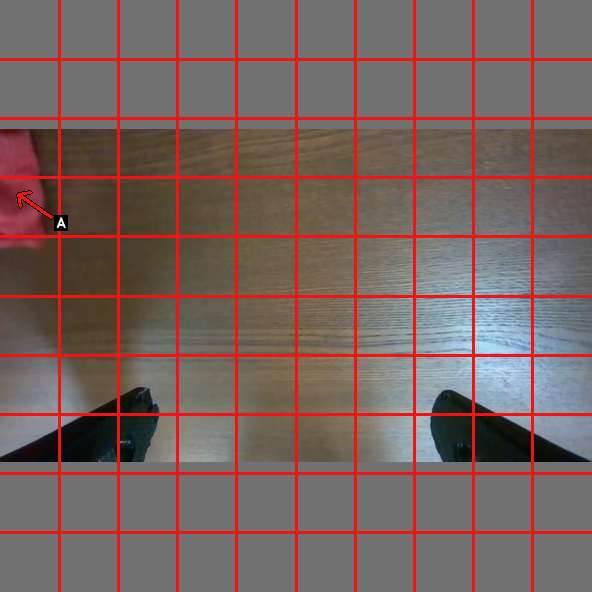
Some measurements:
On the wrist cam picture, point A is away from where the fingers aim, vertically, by 45 millimetres up.
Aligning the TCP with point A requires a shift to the left.
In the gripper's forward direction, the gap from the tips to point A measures 181 millimetres.
